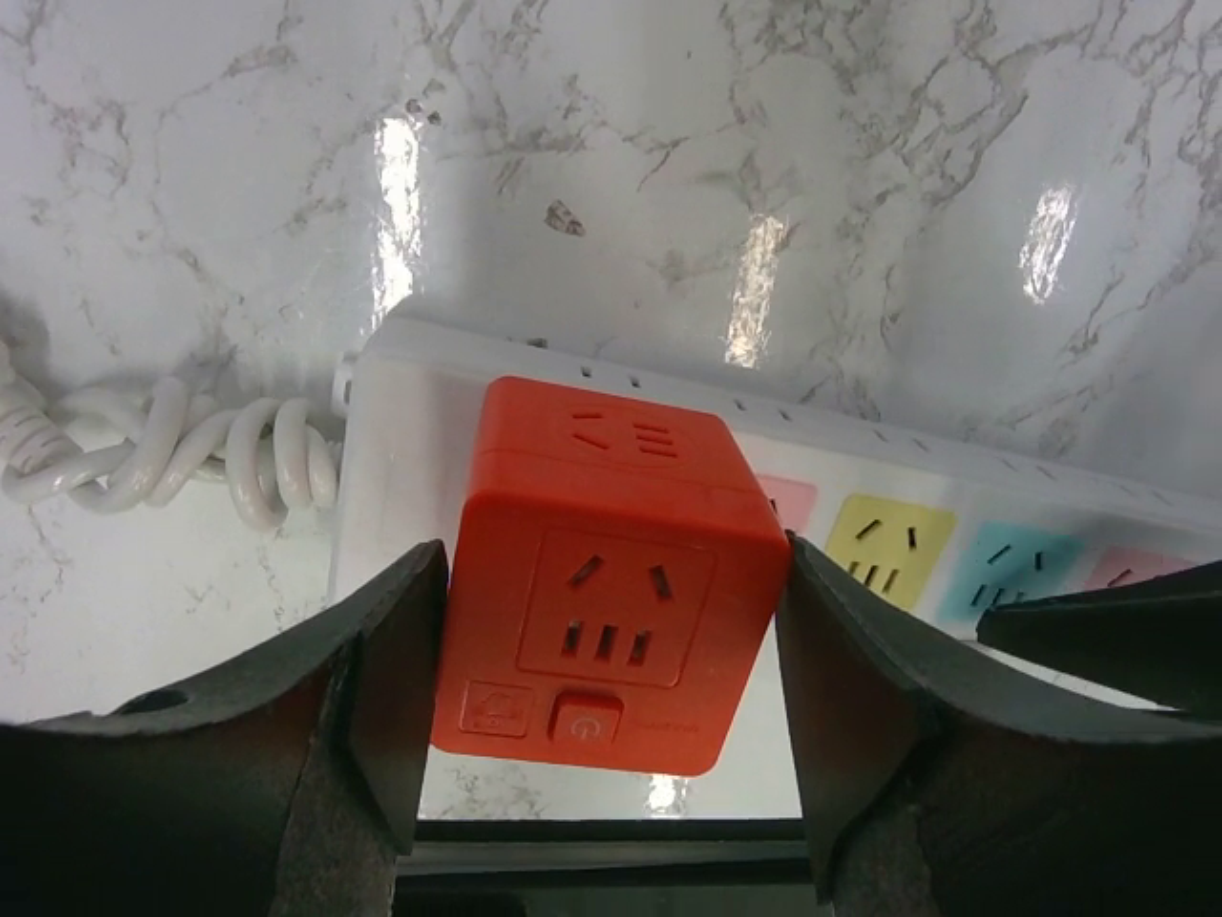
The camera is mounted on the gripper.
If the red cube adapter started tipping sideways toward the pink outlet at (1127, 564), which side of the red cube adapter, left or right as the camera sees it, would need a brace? right
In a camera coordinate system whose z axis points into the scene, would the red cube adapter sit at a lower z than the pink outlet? yes
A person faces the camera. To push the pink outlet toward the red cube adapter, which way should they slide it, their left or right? right
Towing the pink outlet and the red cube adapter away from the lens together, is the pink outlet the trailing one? no
